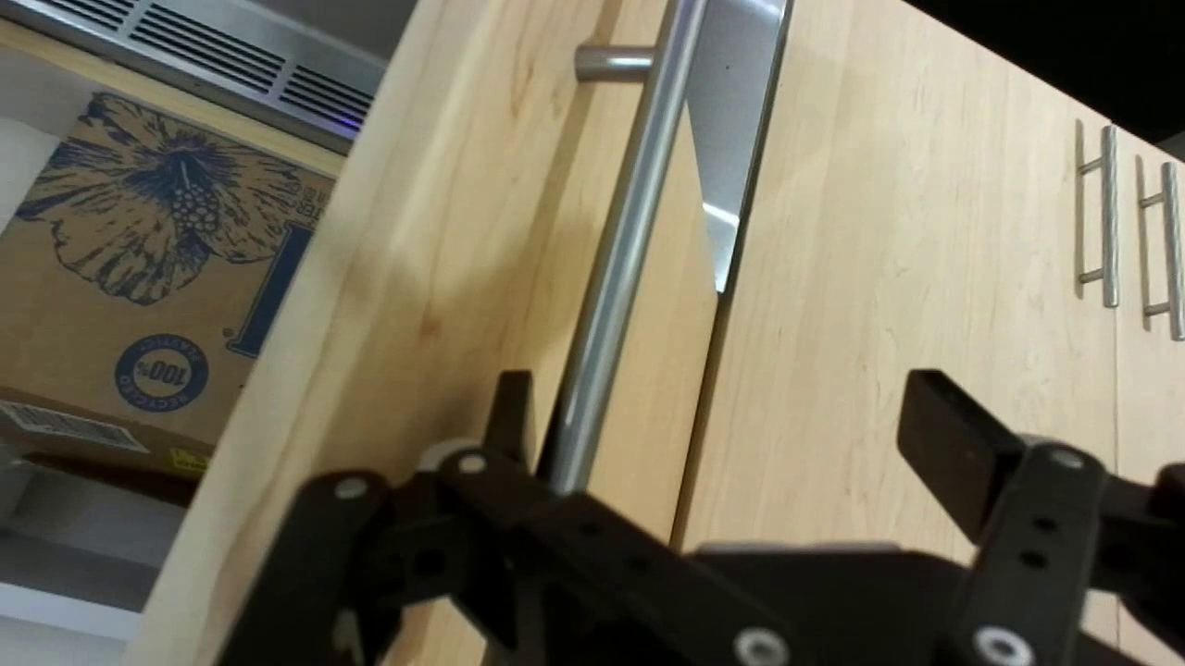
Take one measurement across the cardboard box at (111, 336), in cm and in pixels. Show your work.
Real size: about 24.1 cm
Endpoints: (60, 456), (202, 128)
Size in the image = sqrt((202 - 60)^2 + (456 - 128)^2) = 357 px
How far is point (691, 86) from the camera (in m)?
0.45
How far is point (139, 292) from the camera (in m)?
0.40
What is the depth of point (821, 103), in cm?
59.7
